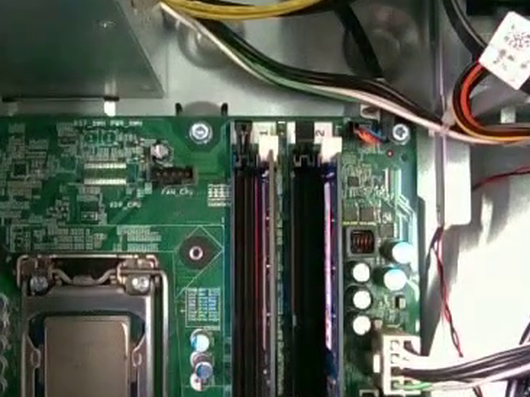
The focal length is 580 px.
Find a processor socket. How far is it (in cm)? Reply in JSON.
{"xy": [87, 358], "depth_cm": 19.8}
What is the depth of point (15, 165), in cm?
20.7
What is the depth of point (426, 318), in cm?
21.5
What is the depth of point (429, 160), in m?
0.217
